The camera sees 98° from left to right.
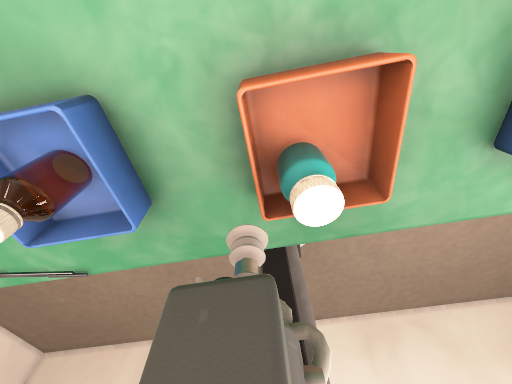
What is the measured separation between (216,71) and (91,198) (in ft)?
0.519

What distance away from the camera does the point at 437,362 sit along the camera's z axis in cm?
149.1

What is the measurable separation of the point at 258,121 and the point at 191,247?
0.510ft

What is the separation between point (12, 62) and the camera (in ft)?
0.481

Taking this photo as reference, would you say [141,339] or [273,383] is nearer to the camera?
[273,383]

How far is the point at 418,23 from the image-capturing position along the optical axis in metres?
0.141

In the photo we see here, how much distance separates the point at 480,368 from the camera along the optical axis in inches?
56.30

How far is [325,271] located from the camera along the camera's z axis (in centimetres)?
150.2

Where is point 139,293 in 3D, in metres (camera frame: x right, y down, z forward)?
(-0.825, 0.718, 1.575)

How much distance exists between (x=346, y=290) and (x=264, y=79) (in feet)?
5.951

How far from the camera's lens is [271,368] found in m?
0.044

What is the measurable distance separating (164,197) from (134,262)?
10.4cm

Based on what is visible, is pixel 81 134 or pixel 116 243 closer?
pixel 81 134

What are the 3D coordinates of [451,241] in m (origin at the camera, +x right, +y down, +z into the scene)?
(1.211, 0.307, 1.379)

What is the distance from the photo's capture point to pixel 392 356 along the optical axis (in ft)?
5.115

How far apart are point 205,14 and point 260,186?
0.117 meters

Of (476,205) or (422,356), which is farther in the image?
(422,356)

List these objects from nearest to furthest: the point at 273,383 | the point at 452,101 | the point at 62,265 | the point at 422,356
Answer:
the point at 273,383, the point at 452,101, the point at 62,265, the point at 422,356

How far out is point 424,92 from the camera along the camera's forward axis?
164mm

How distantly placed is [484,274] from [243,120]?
2.256 metres

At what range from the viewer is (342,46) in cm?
14.7

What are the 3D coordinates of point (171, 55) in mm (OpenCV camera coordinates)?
(-56, -90, 147)

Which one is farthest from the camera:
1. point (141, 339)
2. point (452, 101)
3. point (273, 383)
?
point (141, 339)
